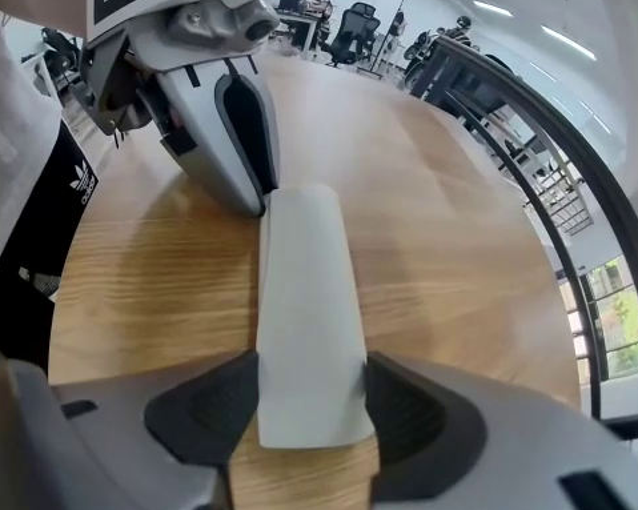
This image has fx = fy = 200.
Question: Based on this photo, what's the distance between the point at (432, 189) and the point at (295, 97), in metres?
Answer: 0.251 metres

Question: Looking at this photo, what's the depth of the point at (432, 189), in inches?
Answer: 9.9 inches

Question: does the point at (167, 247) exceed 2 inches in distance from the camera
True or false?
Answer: true

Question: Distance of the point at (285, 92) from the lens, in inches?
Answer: 10.7 inches

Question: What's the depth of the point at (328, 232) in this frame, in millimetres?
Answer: 142 millimetres

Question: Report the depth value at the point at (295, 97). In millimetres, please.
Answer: 269 millimetres

